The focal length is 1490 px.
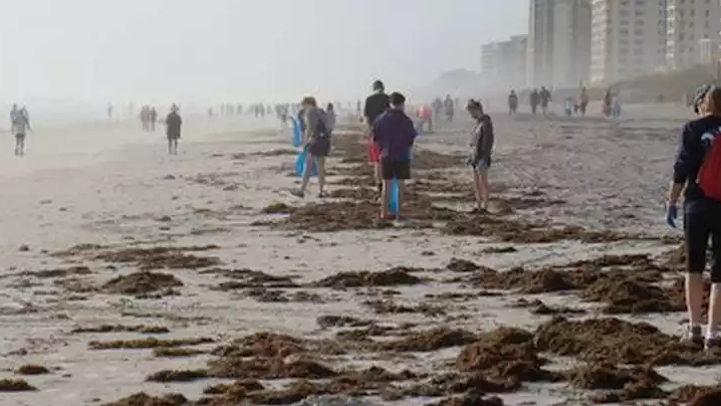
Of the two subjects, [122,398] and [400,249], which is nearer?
[122,398]

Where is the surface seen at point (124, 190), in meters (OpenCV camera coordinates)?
(-4.58, -0.24, 29.10)

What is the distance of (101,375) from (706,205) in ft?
12.4

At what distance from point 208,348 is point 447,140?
44171 mm

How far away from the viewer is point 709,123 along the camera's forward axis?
915cm

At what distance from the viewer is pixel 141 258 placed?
15.6m

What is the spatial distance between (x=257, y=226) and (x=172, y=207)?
4.59 meters

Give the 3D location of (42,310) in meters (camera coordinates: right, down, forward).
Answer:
(-2.50, 0.84, 11.86)

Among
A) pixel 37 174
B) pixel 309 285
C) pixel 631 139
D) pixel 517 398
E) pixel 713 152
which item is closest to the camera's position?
pixel 517 398

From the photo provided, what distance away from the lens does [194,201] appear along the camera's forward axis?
2479 centimetres

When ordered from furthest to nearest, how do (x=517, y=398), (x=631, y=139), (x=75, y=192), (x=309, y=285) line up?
1. (x=631, y=139)
2. (x=75, y=192)
3. (x=309, y=285)
4. (x=517, y=398)

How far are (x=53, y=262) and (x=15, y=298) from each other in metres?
3.02

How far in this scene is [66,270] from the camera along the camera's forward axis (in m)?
14.7

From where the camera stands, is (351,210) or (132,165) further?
(132,165)

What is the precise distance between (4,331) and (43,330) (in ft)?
0.91

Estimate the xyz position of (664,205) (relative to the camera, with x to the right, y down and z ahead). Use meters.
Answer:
(4.14, 0.04, 20.17)

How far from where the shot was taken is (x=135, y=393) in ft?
26.3

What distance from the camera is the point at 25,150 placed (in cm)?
5876

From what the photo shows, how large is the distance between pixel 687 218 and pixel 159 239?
988cm

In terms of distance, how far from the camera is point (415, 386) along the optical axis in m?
8.00

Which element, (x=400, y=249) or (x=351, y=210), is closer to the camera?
(x=400, y=249)

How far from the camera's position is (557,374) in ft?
27.1

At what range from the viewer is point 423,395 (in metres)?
7.77
